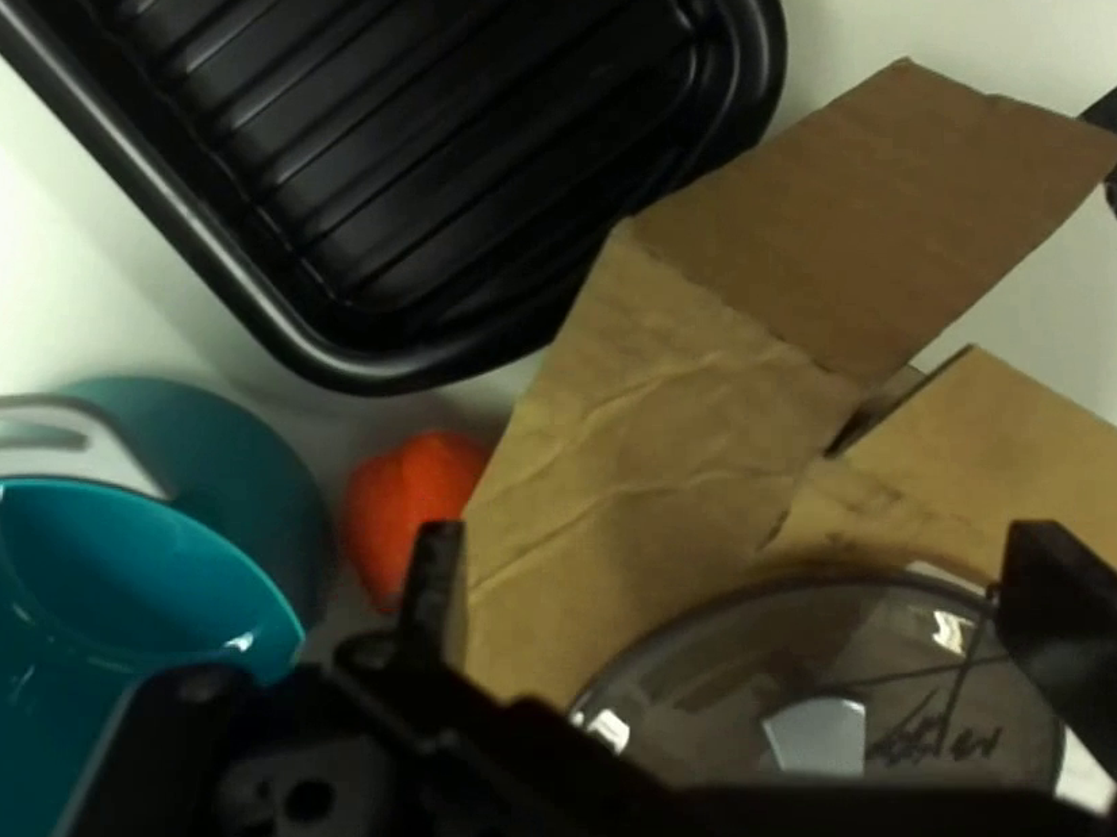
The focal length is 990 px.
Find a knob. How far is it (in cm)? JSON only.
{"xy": [813, 736], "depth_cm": 19.5}
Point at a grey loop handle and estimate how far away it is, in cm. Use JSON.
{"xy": [111, 457], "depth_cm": 21.1}
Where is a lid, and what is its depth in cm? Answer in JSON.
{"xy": [817, 675], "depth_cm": 19.3}
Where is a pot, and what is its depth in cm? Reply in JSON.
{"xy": [46, 655], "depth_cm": 30.1}
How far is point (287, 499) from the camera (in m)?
0.267
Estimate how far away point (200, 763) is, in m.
0.096
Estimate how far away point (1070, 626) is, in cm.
13.8
